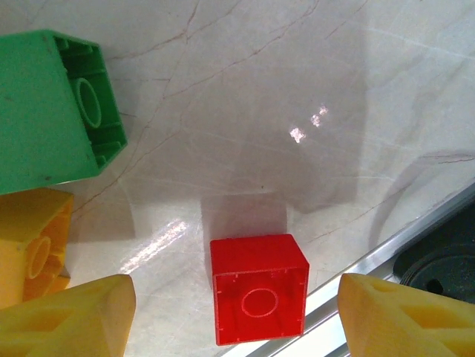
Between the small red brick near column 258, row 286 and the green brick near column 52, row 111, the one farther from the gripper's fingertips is the green brick.
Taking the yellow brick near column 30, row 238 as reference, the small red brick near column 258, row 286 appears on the right side in the photo.
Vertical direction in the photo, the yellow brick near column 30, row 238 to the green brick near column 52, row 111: up.
